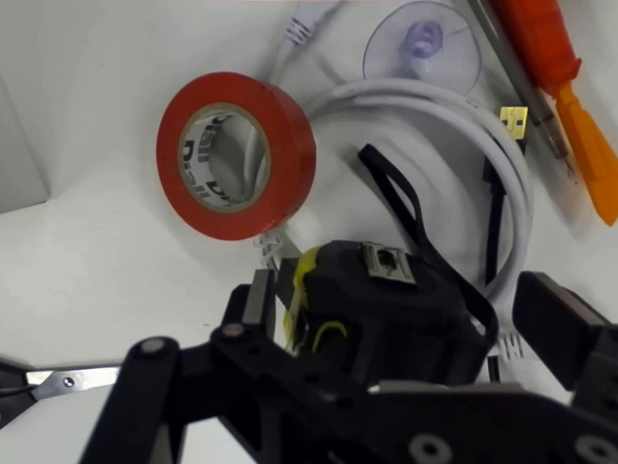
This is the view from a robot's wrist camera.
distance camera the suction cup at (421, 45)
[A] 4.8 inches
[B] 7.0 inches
B
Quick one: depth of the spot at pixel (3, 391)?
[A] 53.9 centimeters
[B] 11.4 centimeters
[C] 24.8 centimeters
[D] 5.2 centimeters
C
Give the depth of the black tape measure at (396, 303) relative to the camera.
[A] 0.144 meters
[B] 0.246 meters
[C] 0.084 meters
A
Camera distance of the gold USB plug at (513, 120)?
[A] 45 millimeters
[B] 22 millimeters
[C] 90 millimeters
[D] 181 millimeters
D
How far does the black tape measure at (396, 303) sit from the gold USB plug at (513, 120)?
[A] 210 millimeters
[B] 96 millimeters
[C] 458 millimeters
B
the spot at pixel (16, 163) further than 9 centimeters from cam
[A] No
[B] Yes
B
